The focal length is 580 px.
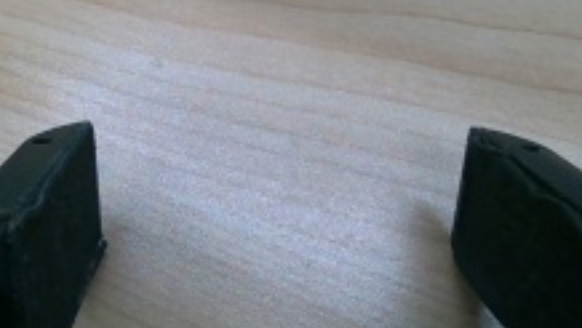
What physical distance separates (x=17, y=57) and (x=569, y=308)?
111 millimetres

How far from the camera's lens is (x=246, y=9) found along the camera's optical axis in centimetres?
13.2

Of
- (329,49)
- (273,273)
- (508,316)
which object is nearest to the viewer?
(508,316)

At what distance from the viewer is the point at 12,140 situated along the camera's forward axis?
0.111 metres

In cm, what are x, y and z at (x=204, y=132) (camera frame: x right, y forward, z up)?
(-1.8, 11.6, 0.7)

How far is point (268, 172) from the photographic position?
0.114 meters

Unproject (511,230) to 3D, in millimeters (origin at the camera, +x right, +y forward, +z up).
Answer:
(29, 82, -9)

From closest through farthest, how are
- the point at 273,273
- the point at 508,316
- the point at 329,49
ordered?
1. the point at 508,316
2. the point at 273,273
3. the point at 329,49

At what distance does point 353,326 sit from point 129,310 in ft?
0.127

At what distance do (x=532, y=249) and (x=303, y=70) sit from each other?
0.064 m

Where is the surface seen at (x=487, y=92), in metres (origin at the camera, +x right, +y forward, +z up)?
(0.041, 0.128, 0.015)

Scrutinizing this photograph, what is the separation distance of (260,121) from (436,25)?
4.8 centimetres

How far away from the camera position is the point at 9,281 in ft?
0.198

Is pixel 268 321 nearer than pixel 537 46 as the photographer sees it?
Yes

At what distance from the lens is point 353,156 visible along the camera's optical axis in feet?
0.385

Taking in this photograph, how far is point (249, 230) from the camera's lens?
0.108 meters

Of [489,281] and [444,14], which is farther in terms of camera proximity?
[444,14]

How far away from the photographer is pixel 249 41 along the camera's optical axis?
5.03 inches

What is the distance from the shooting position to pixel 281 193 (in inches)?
4.40

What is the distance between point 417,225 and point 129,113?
0.199ft

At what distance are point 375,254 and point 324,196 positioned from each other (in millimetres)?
14

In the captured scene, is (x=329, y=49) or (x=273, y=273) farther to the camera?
(x=329, y=49)

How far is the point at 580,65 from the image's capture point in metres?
0.134
